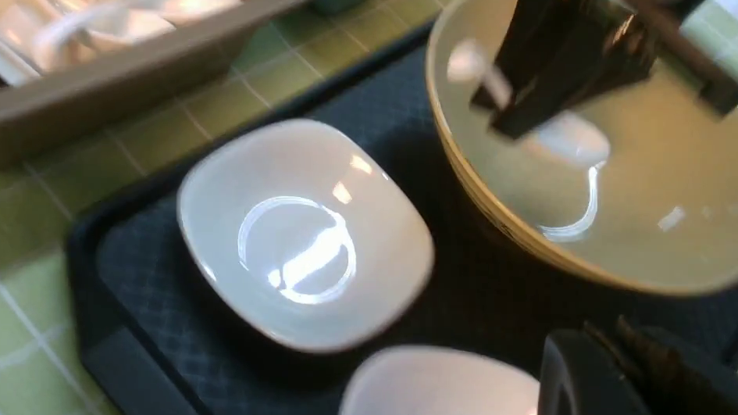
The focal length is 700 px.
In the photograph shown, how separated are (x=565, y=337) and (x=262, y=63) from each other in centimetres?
39.7

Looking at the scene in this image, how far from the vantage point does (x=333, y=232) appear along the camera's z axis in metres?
0.41

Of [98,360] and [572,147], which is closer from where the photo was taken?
[98,360]

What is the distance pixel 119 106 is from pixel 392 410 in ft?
0.72

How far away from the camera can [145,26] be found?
371 mm

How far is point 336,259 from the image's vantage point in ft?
1.30

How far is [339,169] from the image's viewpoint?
41.8 centimetres

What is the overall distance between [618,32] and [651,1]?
0.02m

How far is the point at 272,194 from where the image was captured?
40.5 cm

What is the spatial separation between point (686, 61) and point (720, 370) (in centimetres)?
22.6

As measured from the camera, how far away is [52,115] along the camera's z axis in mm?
347

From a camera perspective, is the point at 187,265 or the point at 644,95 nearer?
the point at 187,265

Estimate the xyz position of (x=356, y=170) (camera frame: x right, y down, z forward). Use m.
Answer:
(-0.007, -0.022, 0.418)

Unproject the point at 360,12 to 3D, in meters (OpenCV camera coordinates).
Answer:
(-0.007, -0.148, 0.537)

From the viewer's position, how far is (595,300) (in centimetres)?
44.5

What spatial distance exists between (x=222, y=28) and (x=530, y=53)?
0.499 feet

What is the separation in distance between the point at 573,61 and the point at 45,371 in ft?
0.91

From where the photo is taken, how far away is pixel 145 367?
31.3 cm

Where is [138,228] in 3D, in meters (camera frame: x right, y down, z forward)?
(-0.123, 0.011, 0.373)

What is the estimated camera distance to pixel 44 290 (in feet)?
1.13
